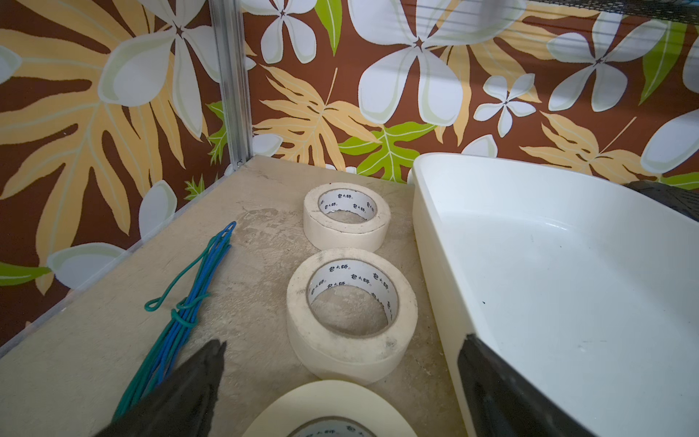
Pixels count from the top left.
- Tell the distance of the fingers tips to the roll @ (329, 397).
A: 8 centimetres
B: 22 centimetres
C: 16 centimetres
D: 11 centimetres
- A: 8 centimetres
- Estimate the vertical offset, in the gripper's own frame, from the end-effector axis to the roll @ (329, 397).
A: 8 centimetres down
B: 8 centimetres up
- A: 8 centimetres down
